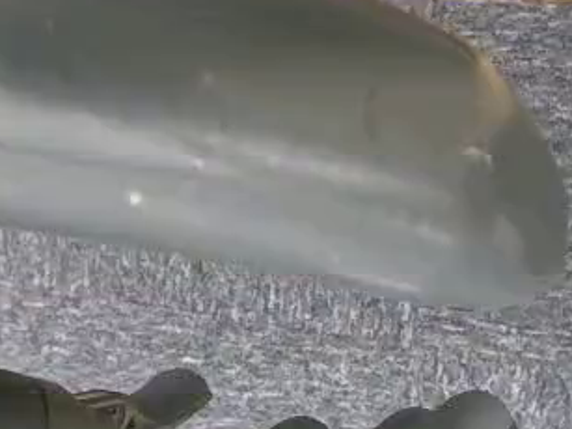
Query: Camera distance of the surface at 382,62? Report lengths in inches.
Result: 4.6 in
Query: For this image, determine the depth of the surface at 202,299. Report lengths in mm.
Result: 733 mm
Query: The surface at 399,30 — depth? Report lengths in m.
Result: 0.120 m
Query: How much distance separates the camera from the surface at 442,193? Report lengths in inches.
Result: 4.7 in
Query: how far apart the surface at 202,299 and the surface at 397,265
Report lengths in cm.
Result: 62.0 cm
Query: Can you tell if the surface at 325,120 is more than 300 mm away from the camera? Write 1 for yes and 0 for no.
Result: 0
